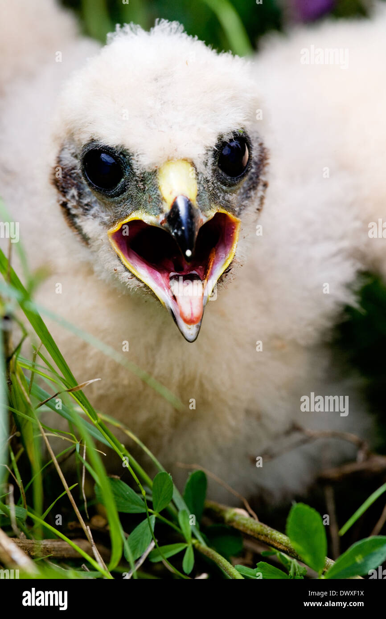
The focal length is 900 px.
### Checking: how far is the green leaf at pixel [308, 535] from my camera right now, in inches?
6.9

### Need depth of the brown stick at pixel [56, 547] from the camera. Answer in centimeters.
19.9

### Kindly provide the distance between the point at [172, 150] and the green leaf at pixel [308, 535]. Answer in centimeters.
8.1

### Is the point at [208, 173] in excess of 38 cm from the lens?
nope

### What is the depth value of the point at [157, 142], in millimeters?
185

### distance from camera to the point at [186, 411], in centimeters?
22.6

